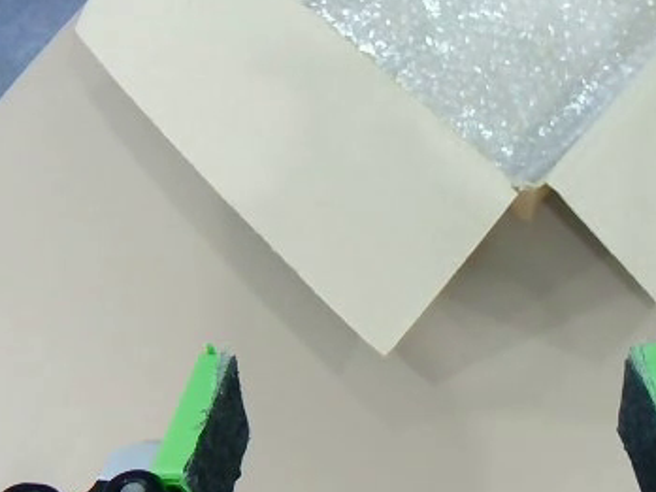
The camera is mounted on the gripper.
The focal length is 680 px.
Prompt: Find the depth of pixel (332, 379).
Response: 0.436 m.

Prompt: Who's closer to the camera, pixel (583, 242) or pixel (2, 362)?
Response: Pixel (583, 242).

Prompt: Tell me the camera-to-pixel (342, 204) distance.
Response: 0.380 m.

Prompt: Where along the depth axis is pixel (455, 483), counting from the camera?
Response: 0.408 m.

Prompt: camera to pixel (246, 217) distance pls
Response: 0.420 m.

